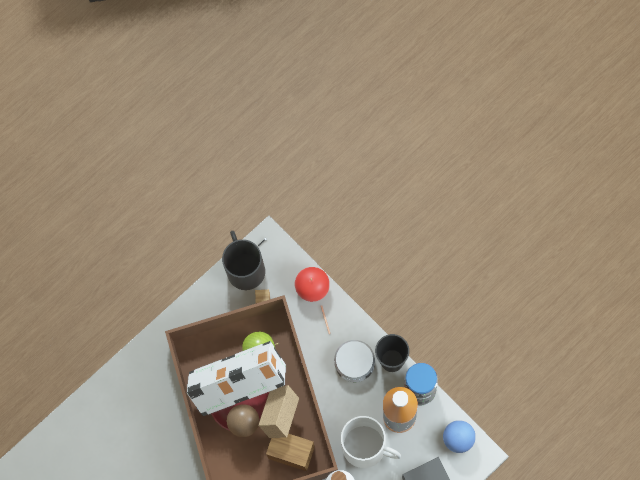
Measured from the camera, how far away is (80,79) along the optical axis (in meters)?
4.24

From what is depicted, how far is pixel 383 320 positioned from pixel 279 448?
99.3cm

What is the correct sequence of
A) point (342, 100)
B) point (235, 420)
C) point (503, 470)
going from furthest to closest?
point (342, 100) > point (503, 470) > point (235, 420)

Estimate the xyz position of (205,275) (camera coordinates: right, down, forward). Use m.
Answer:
(-0.246, 0.076, 3.247)

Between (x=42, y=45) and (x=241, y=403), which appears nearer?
(x=241, y=403)

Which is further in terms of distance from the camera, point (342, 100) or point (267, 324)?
point (342, 100)

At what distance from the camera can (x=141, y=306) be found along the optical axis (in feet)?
13.26

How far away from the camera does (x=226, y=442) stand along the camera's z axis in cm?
313.7

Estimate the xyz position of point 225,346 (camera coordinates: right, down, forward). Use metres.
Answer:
(-0.200, 0.225, 3.196)

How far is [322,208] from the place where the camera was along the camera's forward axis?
4.10 metres

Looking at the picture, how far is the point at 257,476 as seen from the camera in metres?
3.11

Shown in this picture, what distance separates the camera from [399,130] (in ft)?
13.63

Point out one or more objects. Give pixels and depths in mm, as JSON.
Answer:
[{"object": "box", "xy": [236, 378], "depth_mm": 3030}, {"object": "cup", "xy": [392, 352], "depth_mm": 3176}]

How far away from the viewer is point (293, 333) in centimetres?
312.4

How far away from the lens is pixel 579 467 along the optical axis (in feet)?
12.69

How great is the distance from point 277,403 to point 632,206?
1.44 metres

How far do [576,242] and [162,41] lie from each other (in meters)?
1.28

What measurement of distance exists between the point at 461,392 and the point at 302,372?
34.36 inches
